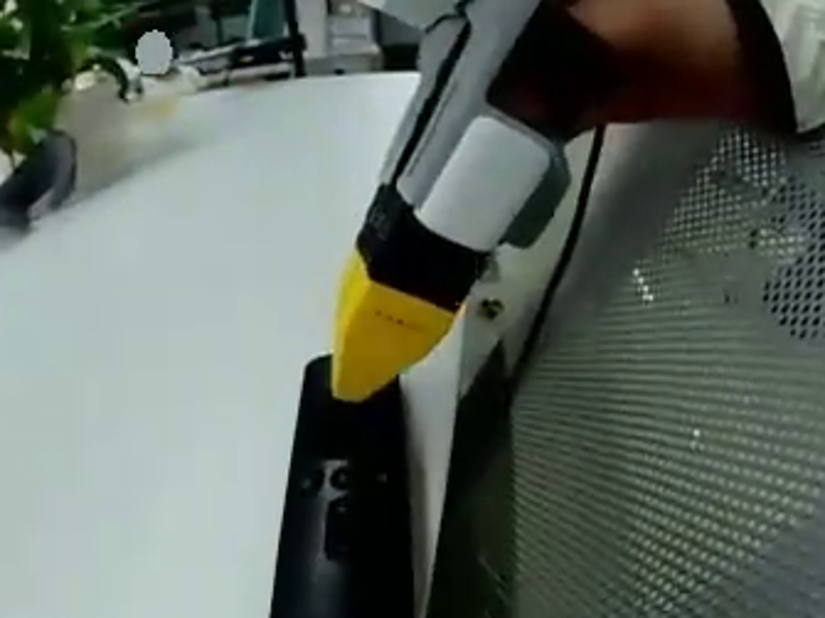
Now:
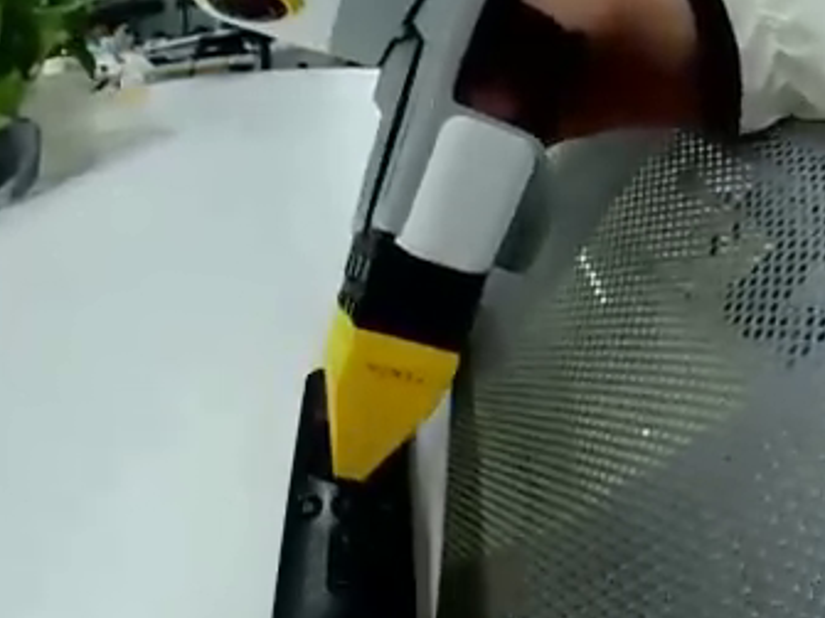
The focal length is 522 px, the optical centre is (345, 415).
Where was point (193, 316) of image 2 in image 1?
[218, 318]
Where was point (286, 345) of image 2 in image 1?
[297, 350]
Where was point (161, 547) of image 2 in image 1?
[174, 534]
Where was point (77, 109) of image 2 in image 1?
[112, 121]
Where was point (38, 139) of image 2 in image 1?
[73, 151]
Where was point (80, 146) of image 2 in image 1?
[115, 157]
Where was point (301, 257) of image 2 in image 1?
[326, 259]
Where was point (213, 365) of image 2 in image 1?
[234, 364]
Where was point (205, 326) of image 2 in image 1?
[229, 327]
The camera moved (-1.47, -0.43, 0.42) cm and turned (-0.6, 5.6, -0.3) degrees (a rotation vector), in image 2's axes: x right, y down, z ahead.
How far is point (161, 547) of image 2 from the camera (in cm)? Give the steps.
Same point in image 1: (174, 534)
Lens distortion: too large to triangulate
Depth ≈ 15.3 cm
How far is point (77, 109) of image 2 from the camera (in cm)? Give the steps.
Same point in image 1: (112, 121)
Lens distortion: too large to triangulate
Depth ≈ 48.1 cm
